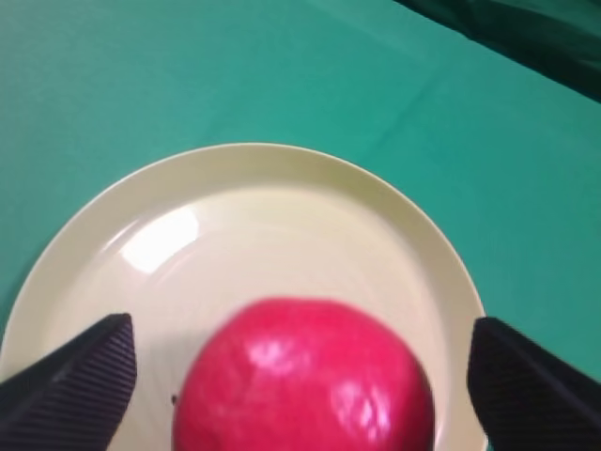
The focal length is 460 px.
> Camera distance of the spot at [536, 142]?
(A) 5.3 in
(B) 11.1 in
B
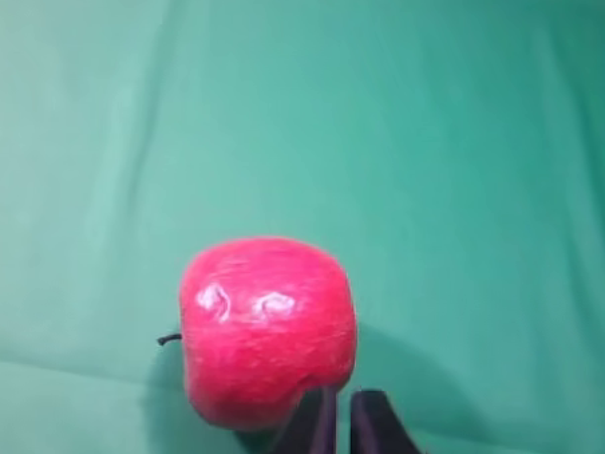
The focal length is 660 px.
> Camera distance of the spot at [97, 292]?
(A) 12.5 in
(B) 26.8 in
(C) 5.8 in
A
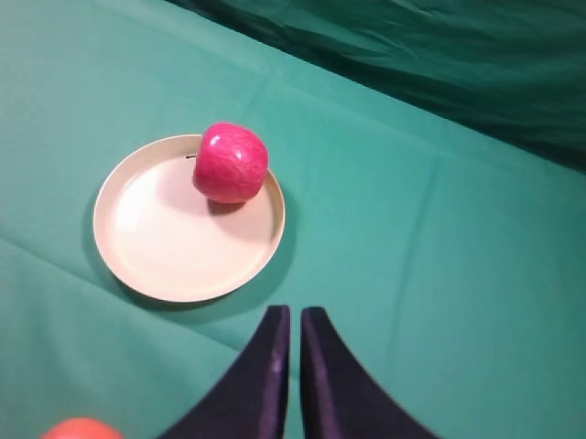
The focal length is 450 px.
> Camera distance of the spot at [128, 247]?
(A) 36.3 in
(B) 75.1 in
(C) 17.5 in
C
